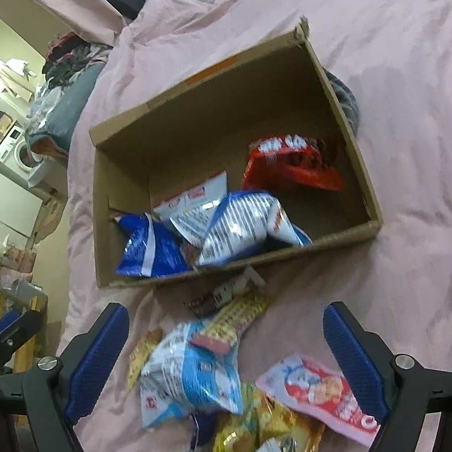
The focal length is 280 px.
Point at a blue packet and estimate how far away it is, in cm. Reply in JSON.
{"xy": [147, 247], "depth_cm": 27.6}
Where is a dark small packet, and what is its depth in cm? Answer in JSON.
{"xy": [214, 301], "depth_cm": 28.0}
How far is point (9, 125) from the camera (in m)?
2.138
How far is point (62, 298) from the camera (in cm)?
143.5
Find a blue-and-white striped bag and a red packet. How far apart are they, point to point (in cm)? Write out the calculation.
Blue-and-white striped bag: at (242, 224), depth ~ 21.2 cm
Red packet: at (291, 161), depth ~ 23.6 cm
Gap in the image plane ~ 7.3 cm
Depth gap = 23.6 - 21.2 = 2.4 cm
Distance = sqrt(gap in the image plane**2 + depth gap**2) = sqrt(7.3**2 + 2.4**2) = 7.7 cm
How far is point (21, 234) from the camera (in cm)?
210.0
